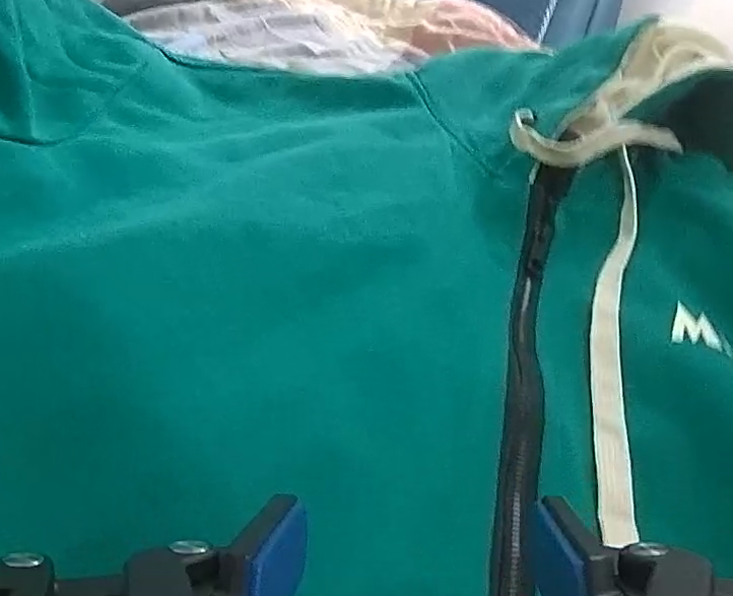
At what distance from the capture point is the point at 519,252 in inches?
14.74

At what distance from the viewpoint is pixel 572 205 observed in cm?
41.1

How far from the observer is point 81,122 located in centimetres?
38.0

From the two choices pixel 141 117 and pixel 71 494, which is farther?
pixel 141 117

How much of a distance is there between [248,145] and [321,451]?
0.719 feet

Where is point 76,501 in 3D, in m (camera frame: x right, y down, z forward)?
(-0.084, 0.057, 0.202)

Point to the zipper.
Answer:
(520, 411)

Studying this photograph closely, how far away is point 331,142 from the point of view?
16.62 inches

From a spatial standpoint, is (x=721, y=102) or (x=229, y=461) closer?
(x=229, y=461)

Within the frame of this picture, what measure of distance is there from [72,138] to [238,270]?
0.447 ft

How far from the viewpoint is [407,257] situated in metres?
0.344

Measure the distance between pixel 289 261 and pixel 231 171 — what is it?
0.085 m

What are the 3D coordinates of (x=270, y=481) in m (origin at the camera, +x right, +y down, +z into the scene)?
(-0.029, 0.055, 0.224)

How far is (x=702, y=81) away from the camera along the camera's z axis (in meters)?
0.485

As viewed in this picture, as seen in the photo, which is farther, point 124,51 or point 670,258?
point 124,51

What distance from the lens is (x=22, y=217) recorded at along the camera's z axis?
285 millimetres

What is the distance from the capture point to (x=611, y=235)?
39.0 cm

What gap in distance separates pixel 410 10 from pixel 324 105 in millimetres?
344
